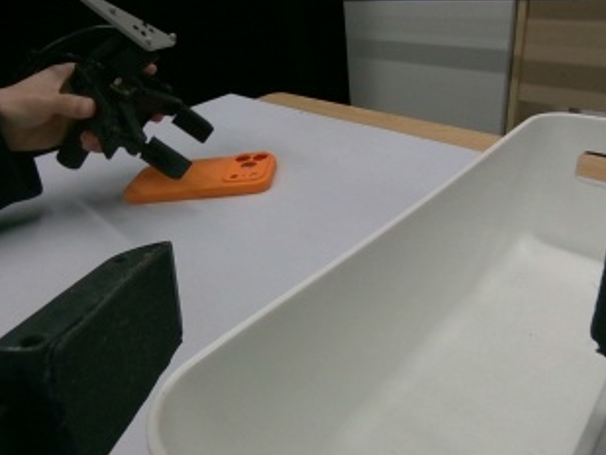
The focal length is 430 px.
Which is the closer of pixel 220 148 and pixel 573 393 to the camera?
pixel 573 393

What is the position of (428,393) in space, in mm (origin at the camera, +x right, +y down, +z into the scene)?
(63, 83, 207)

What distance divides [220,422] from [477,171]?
166 mm

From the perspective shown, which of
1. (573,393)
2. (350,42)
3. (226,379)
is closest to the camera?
(226,379)

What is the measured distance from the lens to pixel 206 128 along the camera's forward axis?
0.48 m

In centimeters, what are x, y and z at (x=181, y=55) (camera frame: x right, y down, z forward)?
(-35.8, -51.1, 130.6)

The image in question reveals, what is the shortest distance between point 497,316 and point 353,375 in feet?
0.34

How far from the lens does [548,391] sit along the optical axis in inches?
7.73

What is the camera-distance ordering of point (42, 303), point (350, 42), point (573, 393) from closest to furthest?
point (573, 393) → point (42, 303) → point (350, 42)

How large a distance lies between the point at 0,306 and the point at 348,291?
288 millimetres

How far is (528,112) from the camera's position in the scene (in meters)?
1.36

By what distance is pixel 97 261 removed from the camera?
0.36m

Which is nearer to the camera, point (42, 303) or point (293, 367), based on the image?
point (293, 367)

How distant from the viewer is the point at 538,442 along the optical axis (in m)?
0.18

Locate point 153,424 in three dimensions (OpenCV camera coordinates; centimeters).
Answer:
(-4.0, 5.3, 11.9)

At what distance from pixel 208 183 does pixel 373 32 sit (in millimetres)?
1414

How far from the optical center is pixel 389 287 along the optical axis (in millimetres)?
189

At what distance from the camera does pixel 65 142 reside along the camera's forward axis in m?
0.44

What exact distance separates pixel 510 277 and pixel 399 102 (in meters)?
1.53

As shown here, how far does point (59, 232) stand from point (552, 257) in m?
0.42

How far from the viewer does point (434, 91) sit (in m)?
1.54

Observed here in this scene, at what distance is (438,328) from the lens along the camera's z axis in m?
0.23

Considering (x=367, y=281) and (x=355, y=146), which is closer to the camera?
(x=367, y=281)
